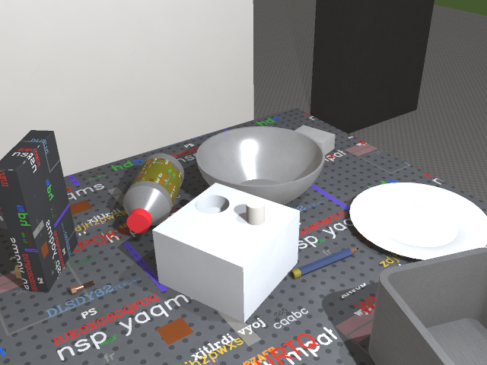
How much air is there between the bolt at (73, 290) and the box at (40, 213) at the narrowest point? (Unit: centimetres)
2.4 cm
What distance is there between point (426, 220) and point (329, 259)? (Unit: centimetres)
16.8 cm
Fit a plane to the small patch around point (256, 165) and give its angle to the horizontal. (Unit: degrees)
45 deg
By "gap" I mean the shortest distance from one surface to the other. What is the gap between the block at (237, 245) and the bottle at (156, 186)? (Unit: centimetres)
5.7 cm
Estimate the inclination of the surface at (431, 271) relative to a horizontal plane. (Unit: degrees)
90 deg
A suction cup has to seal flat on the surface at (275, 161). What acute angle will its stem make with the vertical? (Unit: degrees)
48 deg
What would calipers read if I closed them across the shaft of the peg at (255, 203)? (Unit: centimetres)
2.1 cm
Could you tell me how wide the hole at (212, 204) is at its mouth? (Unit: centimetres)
4.1 cm
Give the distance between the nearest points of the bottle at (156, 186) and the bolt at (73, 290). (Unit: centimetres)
8.7 cm
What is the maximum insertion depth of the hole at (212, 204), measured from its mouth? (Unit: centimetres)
1.8 cm
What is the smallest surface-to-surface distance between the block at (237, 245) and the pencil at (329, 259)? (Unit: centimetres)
0.5 cm
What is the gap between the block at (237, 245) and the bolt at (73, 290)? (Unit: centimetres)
7.4 cm
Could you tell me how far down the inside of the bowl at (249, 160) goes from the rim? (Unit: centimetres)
6.7 cm
